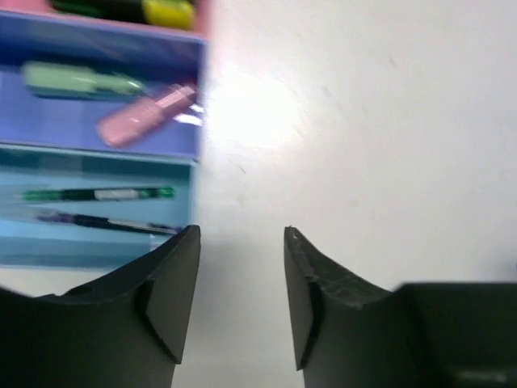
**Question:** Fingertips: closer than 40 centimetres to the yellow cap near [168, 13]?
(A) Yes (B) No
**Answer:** (A) Yes

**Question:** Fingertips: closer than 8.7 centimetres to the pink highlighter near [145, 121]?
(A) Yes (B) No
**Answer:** (B) No

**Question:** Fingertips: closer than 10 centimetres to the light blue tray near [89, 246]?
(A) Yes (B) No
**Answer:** (B) No

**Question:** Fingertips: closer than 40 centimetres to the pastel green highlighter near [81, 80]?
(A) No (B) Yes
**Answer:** (B) Yes

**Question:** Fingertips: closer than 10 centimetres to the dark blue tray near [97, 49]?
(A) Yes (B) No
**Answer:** (B) No

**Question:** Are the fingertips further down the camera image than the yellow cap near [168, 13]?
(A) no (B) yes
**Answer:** (B) yes

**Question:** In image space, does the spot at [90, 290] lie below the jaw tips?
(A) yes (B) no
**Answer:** (A) yes

